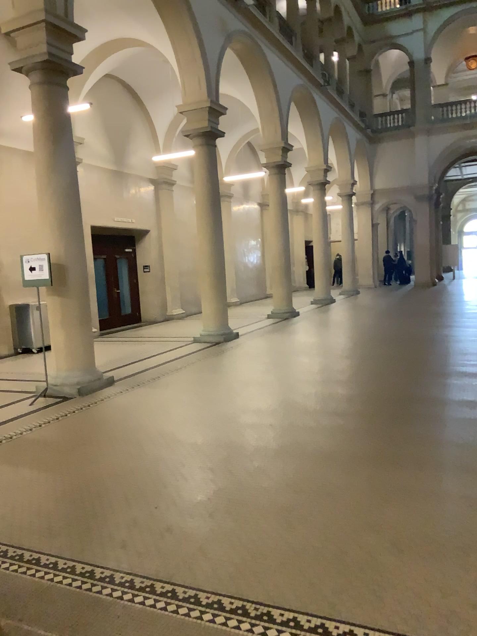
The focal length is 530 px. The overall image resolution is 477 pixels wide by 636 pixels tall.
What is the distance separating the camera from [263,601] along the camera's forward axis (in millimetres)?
2398

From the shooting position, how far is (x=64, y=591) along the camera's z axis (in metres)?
2.57

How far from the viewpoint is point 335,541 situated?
9.40 feet

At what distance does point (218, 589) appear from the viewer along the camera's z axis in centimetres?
251

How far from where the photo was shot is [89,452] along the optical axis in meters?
4.47

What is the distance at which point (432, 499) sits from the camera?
3.28 meters

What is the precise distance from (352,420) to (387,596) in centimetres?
252

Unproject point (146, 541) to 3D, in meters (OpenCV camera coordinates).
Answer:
(-0.51, 1.30, 2.98)

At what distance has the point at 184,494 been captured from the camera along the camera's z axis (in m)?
3.56

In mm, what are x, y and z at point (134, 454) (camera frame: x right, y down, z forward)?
(-852, 1185, 4352)

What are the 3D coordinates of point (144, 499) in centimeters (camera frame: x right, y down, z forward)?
(-62, 126, 352)

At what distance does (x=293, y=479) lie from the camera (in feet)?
12.1

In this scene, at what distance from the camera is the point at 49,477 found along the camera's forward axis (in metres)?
3.99

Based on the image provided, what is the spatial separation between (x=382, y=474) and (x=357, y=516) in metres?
0.65
